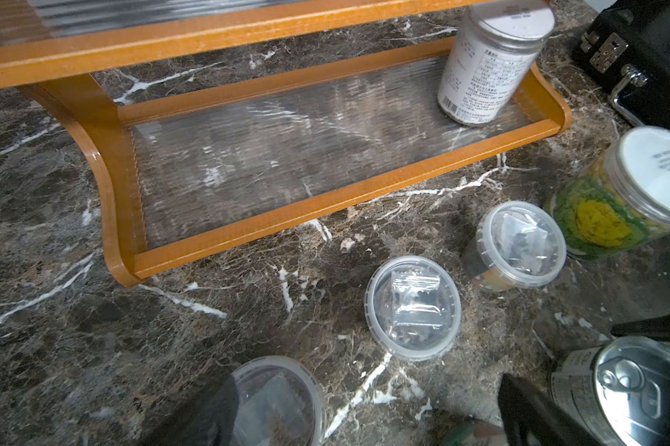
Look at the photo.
Along the hand's own axes, what displacement gets it to the white-lidded jar at (504, 32) (cm)? A rough figure will do. Answer in a sentence.
Shift 12 cm right, 13 cm up and 23 cm forward.
By how much, and which way, is the labelled can at (631, 388) off to the side of the gripper (cm)? A rough figure will do. Answer in a sentence.
I'd say 18 cm right.
Report the distance the labelled can at (631, 388) lies ahead of the fingertips along the gripper's heading. Measure in cm. A rough figure will do. Tell me briefly.
Something like 6 cm.
